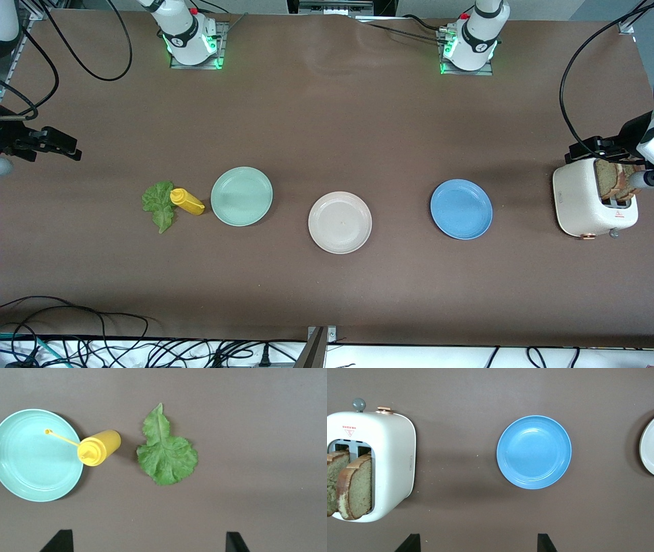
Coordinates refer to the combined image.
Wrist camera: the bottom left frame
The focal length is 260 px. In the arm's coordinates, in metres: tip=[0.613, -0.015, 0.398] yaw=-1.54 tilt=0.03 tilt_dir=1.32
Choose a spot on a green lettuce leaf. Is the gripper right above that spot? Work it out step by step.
Green lettuce leaf: pixel (166, 452)
Where the gripper would land: (167, 451)
Gap right in the image ≈ -0.001 m
Gap up in the image ≈ -0.003 m
Image right, in the arm's axes = (cos(yaw), sin(yaw)) = (cos(-1.54), sin(-1.54)) = (0.031, -1.000)
Image up, in the arm's axes = (-sin(yaw), cos(yaw)) = (1.000, 0.031)
Move = gap right · image right + gap up · image up = -0.001 · (0.031, -1.000) + (-0.003) · (1.000, 0.031) = (-0.003, 0.001) m
Goal = tip + move = (0.613, -0.015) + (-0.003, 0.001) = (0.610, -0.014) m
Distance to move = √((-0.003)² + 0.001²) = 0.003 m
Lined up (within 0.02 m)? 0.003 < 0.02, so yes
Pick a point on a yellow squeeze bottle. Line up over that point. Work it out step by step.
Yellow squeeze bottle: pixel (98, 448)
Where the gripper would land: (167, 451)
Gap right in the image ≈ -0.104 m
Gap up in the image ≈ 0.025 m
Image right, in the arm's axes = (cos(yaw), sin(yaw)) = (cos(-1.54), sin(-1.54)) = (0.031, -1.000)
Image up, in the arm's axes = (-sin(yaw), cos(yaw)) = (1.000, 0.031)
Move = gap right · image right + gap up · image up = -0.104 · (0.031, -1.000) + 0.025 · (1.000, 0.031) = (0.022, 0.105) m
Goal = tip + move = (0.613, -0.015) + (0.022, 0.105) = (0.635, 0.090) m
Distance to move = √(0.022² + 0.105²) = 0.107 m
Already lined up (within 0.02 m)? 0.107 ≥ 0.02, so no
